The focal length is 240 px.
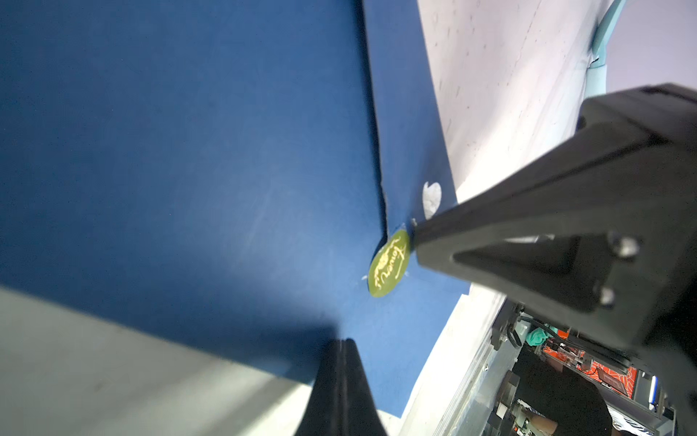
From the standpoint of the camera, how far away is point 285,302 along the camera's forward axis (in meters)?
0.075

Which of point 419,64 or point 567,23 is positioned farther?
point 567,23

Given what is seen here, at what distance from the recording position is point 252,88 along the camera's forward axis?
2.08 inches

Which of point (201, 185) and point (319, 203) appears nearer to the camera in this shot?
point (201, 185)

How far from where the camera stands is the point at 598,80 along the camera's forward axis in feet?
1.027

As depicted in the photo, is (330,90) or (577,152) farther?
(577,152)

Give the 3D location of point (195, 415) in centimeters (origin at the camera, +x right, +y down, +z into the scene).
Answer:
(-4.0, 5.0, 6.6)

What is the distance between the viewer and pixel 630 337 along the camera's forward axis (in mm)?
87

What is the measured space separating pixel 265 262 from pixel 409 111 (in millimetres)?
70

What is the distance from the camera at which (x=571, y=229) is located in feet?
0.257

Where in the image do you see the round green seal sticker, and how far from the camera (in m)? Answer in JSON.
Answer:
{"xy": [388, 265], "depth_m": 0.107}

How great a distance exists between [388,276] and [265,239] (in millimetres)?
65

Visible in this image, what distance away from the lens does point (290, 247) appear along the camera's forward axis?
0.234ft

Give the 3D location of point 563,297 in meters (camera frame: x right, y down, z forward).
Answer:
(0.087, 0.030, 0.096)

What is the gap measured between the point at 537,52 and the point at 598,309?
0.547 feet

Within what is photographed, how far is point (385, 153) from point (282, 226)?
44 millimetres

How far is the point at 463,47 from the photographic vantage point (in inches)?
4.17

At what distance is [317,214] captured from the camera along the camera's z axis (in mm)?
75
